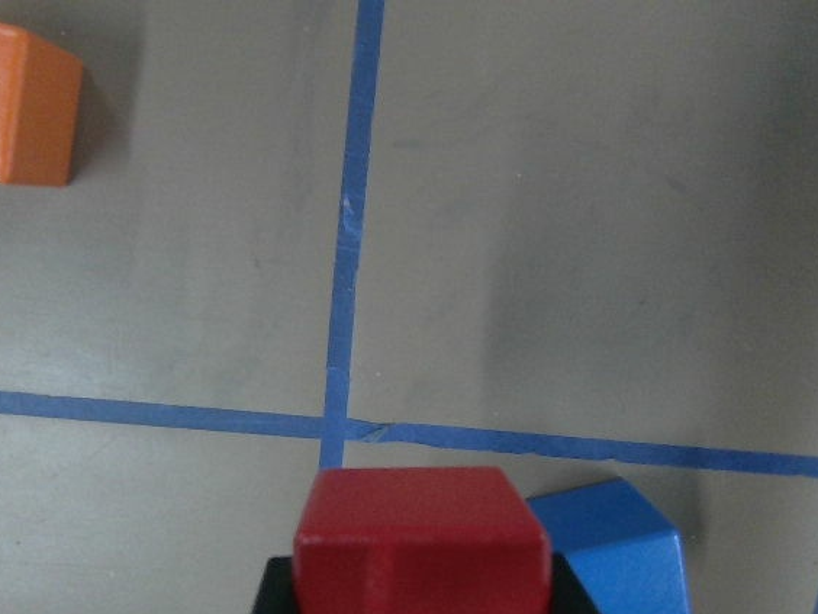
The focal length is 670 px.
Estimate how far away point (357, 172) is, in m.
0.27
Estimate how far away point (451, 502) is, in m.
0.15
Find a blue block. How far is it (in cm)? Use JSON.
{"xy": [617, 540], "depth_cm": 25.2}
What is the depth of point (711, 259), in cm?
27.9
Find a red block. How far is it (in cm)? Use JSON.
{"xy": [424, 565], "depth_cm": 13.0}
